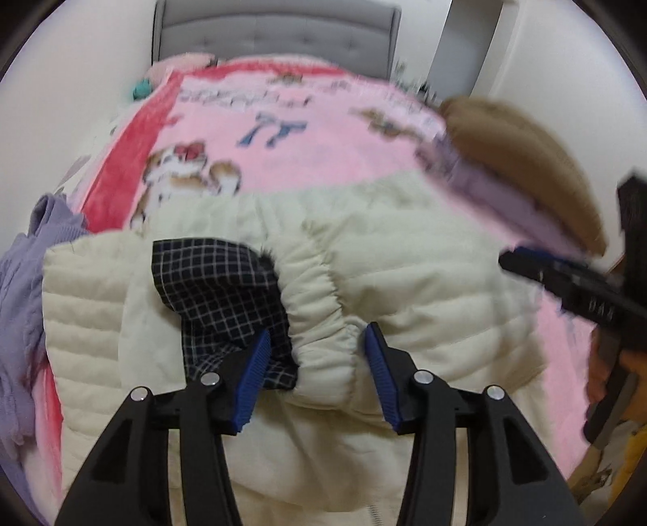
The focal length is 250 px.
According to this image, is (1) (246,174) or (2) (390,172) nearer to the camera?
(1) (246,174)

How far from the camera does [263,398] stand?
13.2 cm

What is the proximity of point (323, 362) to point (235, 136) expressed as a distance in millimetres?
486

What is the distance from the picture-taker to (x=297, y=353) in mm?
115

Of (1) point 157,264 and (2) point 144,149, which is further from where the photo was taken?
(2) point 144,149

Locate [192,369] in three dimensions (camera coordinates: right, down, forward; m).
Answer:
(-0.070, 0.053, 0.117)

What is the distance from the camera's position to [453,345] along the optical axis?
0.421ft

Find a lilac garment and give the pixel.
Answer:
(24,291)

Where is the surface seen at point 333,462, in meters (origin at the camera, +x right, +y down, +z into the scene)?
(0.007, 0.110, 0.113)

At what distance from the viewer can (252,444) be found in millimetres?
117

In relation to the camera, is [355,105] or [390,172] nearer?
[390,172]

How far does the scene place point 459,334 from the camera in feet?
0.428

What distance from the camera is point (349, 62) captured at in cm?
115.9

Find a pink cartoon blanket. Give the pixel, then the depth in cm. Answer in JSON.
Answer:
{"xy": [307, 149], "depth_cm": 43.4}

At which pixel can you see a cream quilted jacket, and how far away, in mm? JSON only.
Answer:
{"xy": [425, 275], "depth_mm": 131}

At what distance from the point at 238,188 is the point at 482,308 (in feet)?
1.098

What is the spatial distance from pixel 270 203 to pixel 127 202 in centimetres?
26.8

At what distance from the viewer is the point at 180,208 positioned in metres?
0.185

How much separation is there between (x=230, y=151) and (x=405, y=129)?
1.678ft

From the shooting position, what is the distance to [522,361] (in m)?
0.140
